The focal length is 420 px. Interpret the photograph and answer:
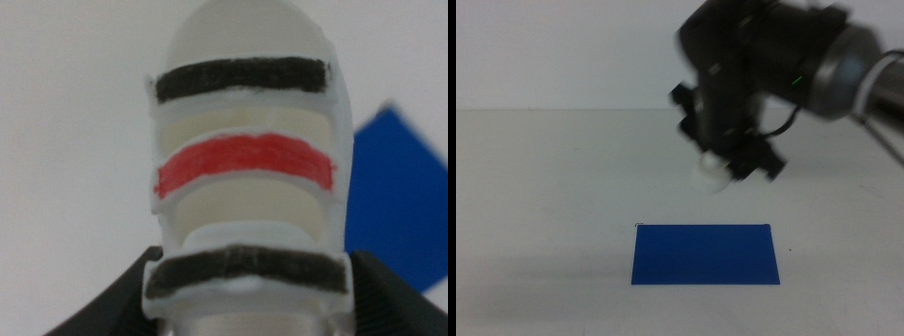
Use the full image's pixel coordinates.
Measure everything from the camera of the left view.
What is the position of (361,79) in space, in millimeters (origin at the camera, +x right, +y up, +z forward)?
(79, 50, 242)

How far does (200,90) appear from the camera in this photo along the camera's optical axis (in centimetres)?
9.5

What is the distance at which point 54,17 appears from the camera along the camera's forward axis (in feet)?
0.99

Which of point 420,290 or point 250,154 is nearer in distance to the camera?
point 250,154

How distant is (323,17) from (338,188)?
101 millimetres

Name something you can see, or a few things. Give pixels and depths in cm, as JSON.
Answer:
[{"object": "shoe", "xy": [247, 177], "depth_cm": 8.8}]

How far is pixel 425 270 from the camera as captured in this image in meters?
0.24

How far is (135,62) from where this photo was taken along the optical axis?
283 millimetres

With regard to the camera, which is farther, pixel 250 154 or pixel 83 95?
pixel 83 95

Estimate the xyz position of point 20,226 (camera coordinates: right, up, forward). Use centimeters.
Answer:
(-14.6, -4.3, 30.6)

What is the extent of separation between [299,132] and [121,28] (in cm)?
22.7

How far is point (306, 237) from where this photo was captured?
91 millimetres

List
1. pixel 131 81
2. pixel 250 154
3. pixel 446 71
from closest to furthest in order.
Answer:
1. pixel 250 154
2. pixel 446 71
3. pixel 131 81

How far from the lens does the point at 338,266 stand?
88 mm

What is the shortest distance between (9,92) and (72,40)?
0.205 ft

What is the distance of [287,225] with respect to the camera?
0.290ft

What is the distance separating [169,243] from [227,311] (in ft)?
0.07

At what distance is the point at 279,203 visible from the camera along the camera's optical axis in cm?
8.9
